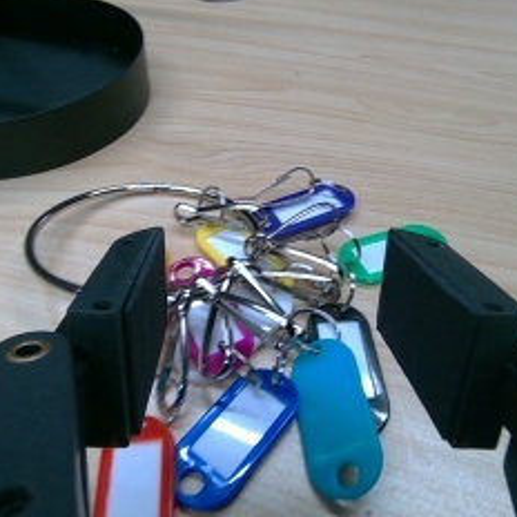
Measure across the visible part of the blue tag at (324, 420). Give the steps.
True size: about 2.1 cm
Opposite edges: (298, 426), (370, 412)
Apparent size = sqrt((370 - 298)^2 + (426 - 412)^2) = 73 px
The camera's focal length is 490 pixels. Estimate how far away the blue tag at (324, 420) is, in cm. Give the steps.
Distance = focal length * true size / apparent size = 490 * 2.1 / 73 = 14.1 cm
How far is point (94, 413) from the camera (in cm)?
7.7
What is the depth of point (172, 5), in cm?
38.6
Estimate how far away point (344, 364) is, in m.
0.149
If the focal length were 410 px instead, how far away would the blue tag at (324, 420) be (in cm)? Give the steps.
Distance = focal length * true size / apparent size = 410 * 2.1 / 73 = 11.8 cm
